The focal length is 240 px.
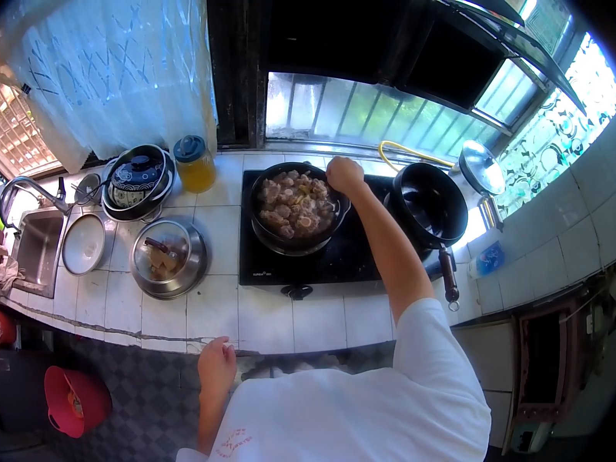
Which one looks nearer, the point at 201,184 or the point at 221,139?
the point at 201,184

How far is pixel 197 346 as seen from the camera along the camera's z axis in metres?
0.544

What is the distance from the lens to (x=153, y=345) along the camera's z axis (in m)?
0.515

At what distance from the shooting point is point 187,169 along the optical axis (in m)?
0.641

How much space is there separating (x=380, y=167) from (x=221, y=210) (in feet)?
2.107

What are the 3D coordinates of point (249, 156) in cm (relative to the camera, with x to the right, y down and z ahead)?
(-21.0, -27.7, 82.5)

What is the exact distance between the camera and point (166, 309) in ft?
1.857

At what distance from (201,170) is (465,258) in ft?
3.404

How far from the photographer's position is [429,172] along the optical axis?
0.714m

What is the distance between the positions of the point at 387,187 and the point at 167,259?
72.6 centimetres

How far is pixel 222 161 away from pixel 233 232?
11.50 inches

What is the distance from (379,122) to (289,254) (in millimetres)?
654

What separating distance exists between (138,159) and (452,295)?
3.148ft

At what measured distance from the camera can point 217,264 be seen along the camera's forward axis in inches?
25.03

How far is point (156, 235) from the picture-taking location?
0.597m

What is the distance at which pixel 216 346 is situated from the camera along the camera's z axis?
398 millimetres

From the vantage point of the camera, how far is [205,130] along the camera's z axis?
0.632 m

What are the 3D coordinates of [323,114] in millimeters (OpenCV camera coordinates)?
(66, -447, 832)

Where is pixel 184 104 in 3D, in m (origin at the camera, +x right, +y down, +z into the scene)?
(-0.343, -0.365, 0.538)
